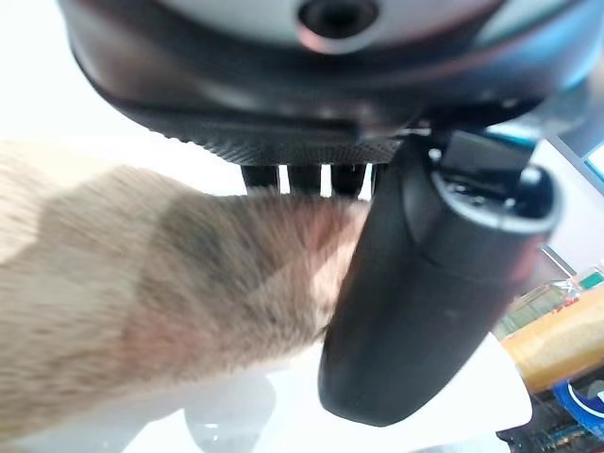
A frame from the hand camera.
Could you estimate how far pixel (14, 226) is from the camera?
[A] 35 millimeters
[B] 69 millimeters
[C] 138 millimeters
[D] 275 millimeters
B
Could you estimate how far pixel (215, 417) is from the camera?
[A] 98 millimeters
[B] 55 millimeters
A
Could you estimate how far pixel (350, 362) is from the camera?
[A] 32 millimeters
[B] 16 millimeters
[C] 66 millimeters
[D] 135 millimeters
C
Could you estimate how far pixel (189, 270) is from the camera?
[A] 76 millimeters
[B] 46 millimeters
A
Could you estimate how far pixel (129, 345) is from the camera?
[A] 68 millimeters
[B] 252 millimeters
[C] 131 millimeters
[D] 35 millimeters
A
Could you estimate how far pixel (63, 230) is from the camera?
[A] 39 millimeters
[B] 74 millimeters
B
